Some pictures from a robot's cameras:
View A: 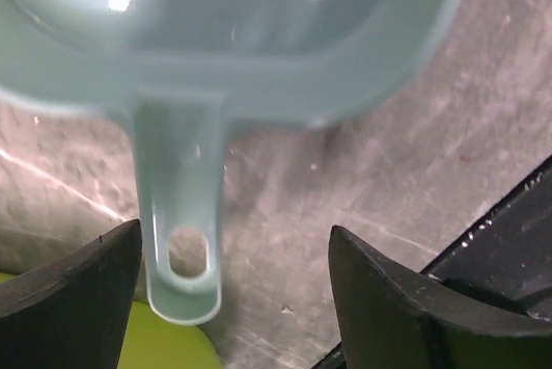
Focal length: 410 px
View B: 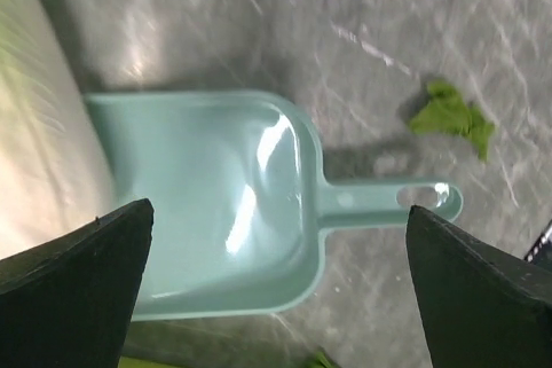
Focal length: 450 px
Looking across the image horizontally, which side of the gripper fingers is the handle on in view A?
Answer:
left
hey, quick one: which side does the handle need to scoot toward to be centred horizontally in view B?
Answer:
left
